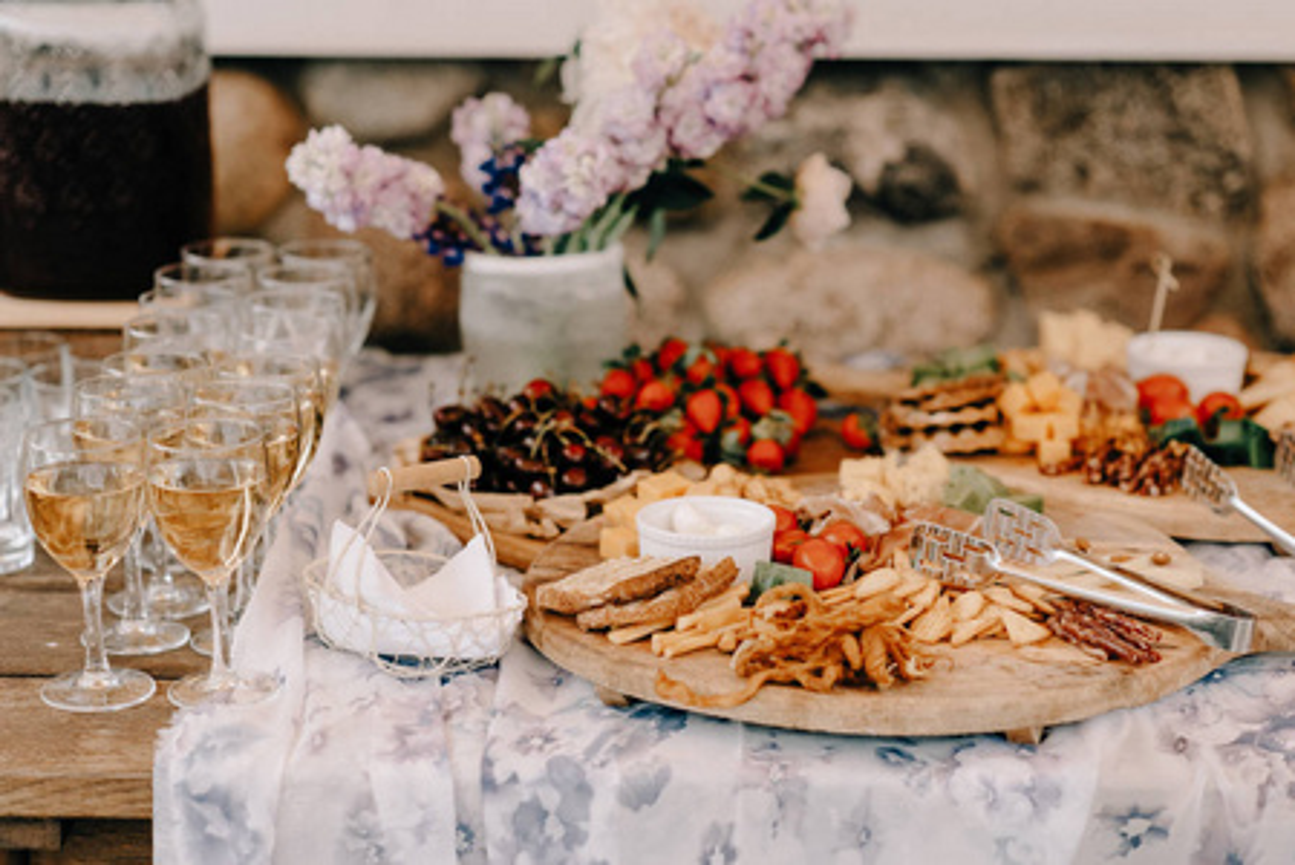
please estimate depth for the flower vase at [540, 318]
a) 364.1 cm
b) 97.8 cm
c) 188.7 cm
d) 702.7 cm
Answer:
c
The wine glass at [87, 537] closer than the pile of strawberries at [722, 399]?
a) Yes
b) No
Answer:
a
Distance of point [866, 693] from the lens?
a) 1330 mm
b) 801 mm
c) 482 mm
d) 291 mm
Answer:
a
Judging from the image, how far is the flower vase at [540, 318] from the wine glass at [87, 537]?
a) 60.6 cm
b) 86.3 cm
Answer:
a
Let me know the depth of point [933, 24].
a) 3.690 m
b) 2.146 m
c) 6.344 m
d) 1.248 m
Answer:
b
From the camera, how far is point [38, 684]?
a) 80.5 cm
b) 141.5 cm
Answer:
b
